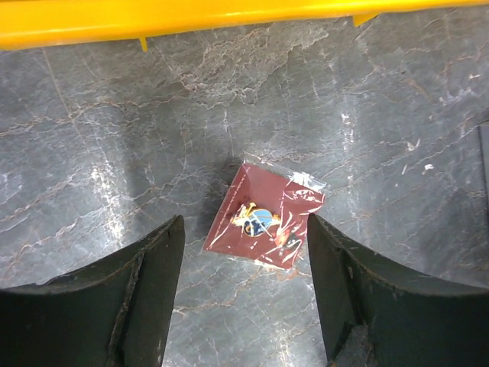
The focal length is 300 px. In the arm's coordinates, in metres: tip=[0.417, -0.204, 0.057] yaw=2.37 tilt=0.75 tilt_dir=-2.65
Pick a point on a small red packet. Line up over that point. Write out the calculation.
Small red packet: pixel (260, 222)
Spot straight below the gripper: (230, 208)
Error right in the picture: about 0.020 m
Error up in the picture: about -0.012 m
Picture right, in the arm's axes = (cos(yaw), sin(yaw)) = (cos(2.37), sin(2.37)) = (-0.717, 0.697)
Picture up, in the arm's axes = (-sin(yaw), cos(yaw)) = (-0.697, -0.717)
Move = error right * picture right + error up * picture up = 0.020 * (-0.717, 0.697) + (-0.012) * (-0.697, -0.717) = (-0.006, 0.023) m
Target = tip + move = (0.417, -0.204) + (-0.006, 0.023) = (0.411, -0.181) m
Distance to move = sqrt((-0.006)^2 + 0.023^2) = 0.024 m
Already lined up (within 0.02 m)? 0.024 >= 0.02, so no
